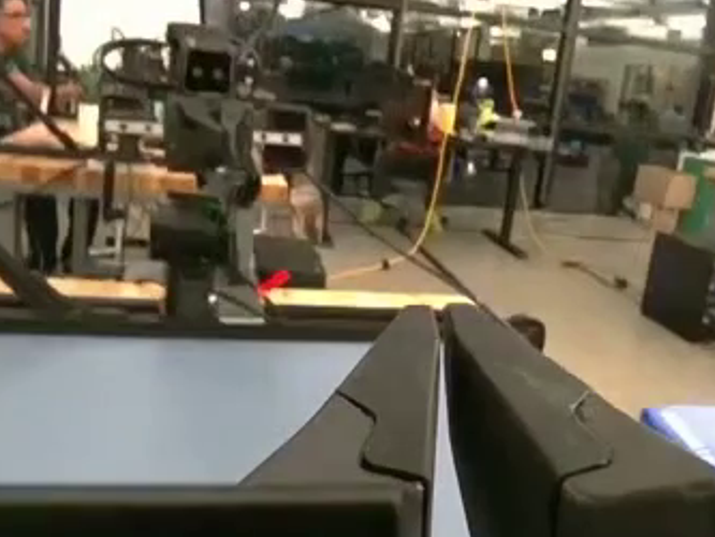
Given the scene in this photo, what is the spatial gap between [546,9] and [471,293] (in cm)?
249.3

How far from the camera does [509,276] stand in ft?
13.170

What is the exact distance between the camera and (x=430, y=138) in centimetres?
412.4

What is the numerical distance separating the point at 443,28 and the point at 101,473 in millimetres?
4769

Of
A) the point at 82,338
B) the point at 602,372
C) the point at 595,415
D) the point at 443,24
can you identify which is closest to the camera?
the point at 595,415

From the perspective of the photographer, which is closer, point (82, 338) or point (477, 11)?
point (82, 338)

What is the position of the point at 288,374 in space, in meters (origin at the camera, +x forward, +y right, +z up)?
(0.718, -0.068, -0.106)

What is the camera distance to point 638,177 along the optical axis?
538.8 centimetres

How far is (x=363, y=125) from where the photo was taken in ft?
14.264

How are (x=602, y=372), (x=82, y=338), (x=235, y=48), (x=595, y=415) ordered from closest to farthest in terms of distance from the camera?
(x=595, y=415) → (x=235, y=48) → (x=82, y=338) → (x=602, y=372)

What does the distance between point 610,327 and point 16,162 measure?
107.83 inches

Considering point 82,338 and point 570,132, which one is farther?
point 570,132

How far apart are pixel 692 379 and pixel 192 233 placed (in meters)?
2.681

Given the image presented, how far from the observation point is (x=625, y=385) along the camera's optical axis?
2741 mm

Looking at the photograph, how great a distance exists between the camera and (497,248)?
4.653 m

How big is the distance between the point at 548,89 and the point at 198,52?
15.934ft

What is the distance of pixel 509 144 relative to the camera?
13.971ft

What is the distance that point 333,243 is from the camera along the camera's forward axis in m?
4.195

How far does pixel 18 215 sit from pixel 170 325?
3.807 ft

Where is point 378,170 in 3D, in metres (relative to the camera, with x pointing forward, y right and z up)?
(4.669, 0.151, 0.667)

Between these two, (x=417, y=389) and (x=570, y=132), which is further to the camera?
(x=570, y=132)

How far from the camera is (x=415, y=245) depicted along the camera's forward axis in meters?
4.408

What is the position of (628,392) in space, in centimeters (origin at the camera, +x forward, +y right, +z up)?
(267.6, 105.0, -47.4)
